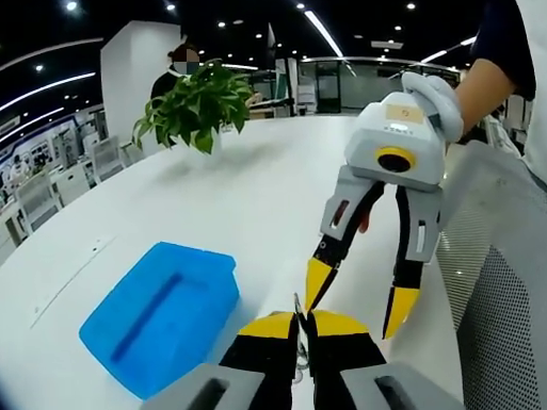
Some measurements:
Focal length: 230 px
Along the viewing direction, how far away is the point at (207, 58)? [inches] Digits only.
160.7

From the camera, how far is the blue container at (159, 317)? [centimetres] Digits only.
21.4

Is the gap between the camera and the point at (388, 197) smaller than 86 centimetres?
Yes

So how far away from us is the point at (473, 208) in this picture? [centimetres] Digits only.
23.5

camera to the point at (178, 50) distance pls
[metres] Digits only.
1.281

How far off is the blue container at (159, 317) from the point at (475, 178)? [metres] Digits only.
0.468

